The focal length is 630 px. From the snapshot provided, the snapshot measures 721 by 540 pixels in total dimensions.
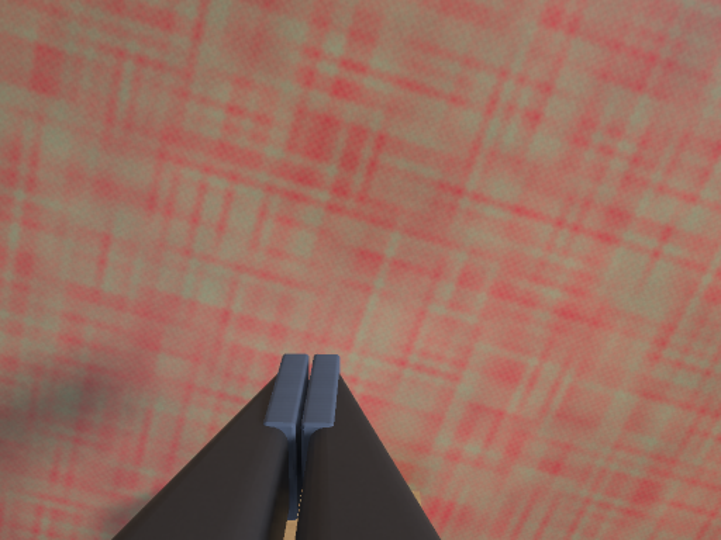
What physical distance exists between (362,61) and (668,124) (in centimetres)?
7.7

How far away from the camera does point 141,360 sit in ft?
0.58

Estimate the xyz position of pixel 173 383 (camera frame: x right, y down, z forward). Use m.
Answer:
(-0.053, 0.032, 0.179)

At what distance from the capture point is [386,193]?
16.0cm

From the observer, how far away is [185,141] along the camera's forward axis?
0.16 metres

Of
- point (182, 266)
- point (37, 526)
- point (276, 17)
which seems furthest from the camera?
point (37, 526)

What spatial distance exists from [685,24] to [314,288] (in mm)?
110

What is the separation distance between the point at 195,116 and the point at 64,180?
0.125 ft

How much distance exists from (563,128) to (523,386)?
72mm

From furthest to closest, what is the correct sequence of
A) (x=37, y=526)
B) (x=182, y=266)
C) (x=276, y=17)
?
(x=37, y=526), (x=182, y=266), (x=276, y=17)

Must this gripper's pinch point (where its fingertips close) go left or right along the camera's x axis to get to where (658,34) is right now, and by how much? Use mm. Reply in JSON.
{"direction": "right", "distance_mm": 80}

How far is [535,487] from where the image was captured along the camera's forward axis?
0.19 m

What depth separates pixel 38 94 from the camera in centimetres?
15.2

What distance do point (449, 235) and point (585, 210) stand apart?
0.115ft

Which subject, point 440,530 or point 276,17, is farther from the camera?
point 440,530

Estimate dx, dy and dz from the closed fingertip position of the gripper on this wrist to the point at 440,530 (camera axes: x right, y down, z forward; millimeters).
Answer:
(35, 56, 69)

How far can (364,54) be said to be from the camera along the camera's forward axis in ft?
0.49

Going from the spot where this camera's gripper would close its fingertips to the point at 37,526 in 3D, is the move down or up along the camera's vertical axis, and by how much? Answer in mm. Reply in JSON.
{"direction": "down", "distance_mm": 55}

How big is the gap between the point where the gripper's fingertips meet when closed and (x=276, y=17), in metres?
0.09

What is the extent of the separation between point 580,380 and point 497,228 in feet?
0.17

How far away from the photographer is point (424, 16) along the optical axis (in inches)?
5.75

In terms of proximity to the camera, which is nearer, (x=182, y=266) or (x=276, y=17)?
(x=276, y=17)

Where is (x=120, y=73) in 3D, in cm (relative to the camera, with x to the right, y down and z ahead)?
(-5.7, -4.7, 15.0)

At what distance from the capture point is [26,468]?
18.9cm

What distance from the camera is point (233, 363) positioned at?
0.18 metres

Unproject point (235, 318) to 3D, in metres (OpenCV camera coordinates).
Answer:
(-0.034, 0.013, 0.172)
